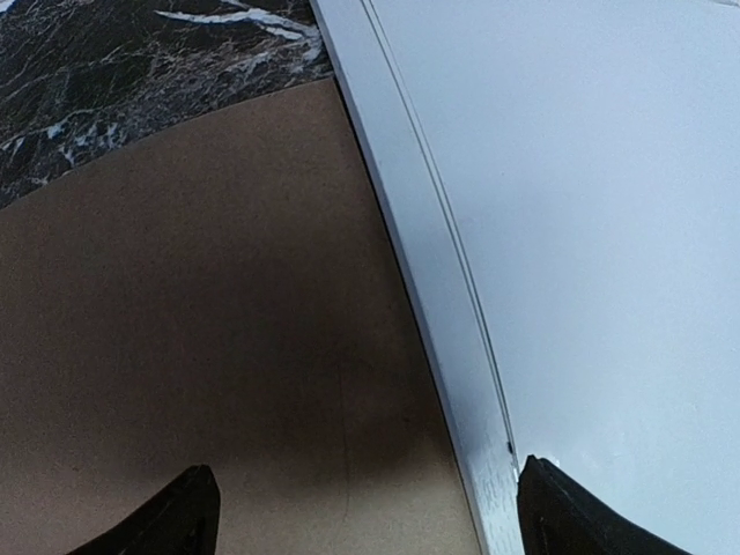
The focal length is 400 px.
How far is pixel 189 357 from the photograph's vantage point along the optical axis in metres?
0.121

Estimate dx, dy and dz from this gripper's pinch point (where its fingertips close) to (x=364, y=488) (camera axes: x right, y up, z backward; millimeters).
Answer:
(-1, -17, -29)

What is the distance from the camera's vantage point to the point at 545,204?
13.8cm

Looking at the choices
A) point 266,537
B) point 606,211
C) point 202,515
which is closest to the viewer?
point 202,515

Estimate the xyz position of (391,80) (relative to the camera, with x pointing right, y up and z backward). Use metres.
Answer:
(0.012, 0.074, -0.135)

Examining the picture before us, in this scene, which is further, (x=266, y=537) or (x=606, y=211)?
(x=606, y=211)

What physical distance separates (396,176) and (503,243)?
45 millimetres

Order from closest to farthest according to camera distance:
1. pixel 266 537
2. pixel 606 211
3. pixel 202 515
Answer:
pixel 202 515 < pixel 266 537 < pixel 606 211

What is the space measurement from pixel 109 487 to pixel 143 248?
9.2 cm

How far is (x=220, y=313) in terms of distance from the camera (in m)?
0.123

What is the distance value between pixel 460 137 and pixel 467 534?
14.7cm

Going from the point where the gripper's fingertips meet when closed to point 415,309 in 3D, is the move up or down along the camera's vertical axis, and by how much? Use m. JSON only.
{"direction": "up", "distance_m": 0.044}

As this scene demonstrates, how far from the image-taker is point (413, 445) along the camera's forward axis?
12.4cm

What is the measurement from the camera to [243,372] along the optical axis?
122 millimetres

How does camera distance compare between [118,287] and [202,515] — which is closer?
[202,515]

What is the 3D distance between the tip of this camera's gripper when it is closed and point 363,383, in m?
0.038

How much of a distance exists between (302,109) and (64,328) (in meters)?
0.120

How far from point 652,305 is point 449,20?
15.0 cm

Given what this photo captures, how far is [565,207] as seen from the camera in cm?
13.9

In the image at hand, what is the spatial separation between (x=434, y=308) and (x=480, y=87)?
0.089 m

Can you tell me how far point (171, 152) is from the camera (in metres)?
0.127

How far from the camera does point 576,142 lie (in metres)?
0.142

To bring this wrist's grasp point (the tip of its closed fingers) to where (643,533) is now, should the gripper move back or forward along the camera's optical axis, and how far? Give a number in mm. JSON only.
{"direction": "back", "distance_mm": 42}

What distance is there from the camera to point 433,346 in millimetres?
126

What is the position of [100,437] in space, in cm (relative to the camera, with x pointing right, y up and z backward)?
(-9.5, -5.8, -11.6)

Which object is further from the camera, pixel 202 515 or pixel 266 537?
pixel 266 537

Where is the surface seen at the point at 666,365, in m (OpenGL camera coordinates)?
(0.136, -0.039, -0.137)
